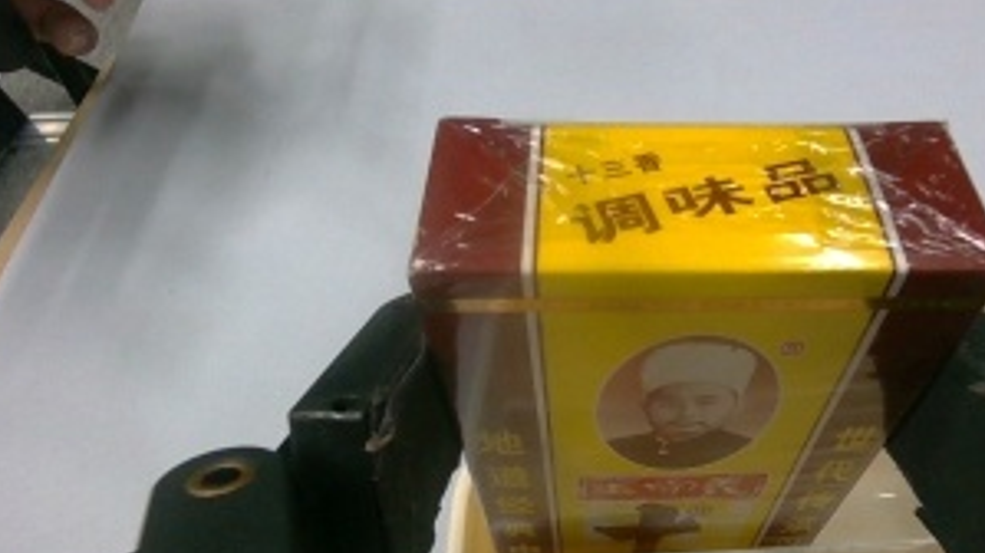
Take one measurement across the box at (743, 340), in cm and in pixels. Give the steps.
True span ≈ 5.1 cm
Edges: (429, 338), (953, 342)
Span in the image = √((953 − 429)² + (342 − 338)²) = 524 px
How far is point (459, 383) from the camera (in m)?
0.075
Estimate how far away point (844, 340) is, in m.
0.070
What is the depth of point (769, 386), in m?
0.077
